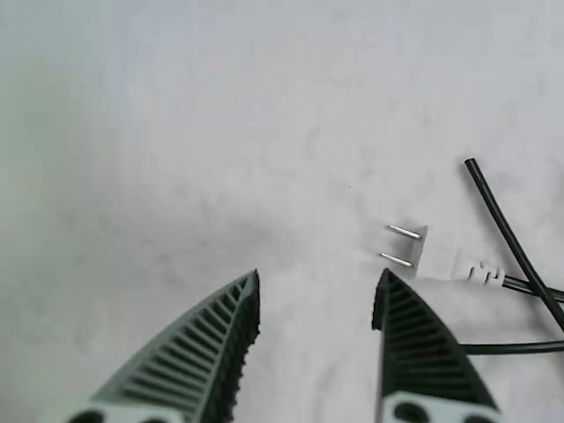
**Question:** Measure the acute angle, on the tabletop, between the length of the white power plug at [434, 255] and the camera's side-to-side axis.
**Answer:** Around 19°

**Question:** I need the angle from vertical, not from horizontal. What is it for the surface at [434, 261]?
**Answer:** Around 79°

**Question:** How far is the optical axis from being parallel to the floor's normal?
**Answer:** Around 10°

